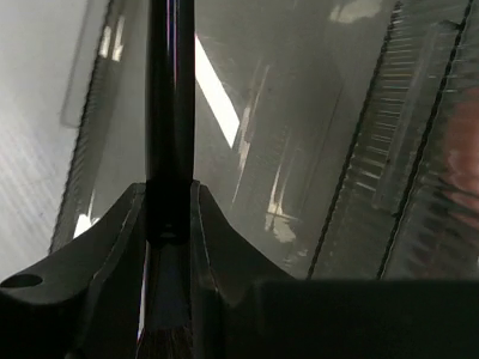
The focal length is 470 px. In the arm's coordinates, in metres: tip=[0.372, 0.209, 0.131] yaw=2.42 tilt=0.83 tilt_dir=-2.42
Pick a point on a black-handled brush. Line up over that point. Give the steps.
Black-handled brush: pixel (169, 29)
Where the gripper would land: (169, 195)
Gap right in the picture ≈ -0.003 m
Gap up in the picture ≈ 0.048 m
Picture right, in the arm's axes = (cos(yaw), sin(yaw)) = (cos(2.42), sin(2.42)) = (-0.751, 0.661)
Picture up, in the arm's axes = (-sin(yaw), cos(yaw)) = (-0.661, -0.751)
Move = gap right * picture right + gap up * picture up = -0.003 * (-0.751, 0.661) + 0.048 * (-0.661, -0.751) = (-0.029, -0.038) m
Goal = tip + move = (0.372, 0.209) + (-0.029, -0.038) = (0.343, 0.171) m
Distance to move = sqrt((-0.029)^2 + (-0.038)^2) = 0.048 m
Already lined up (within 0.02 m)? 0.048 >= 0.02, so no
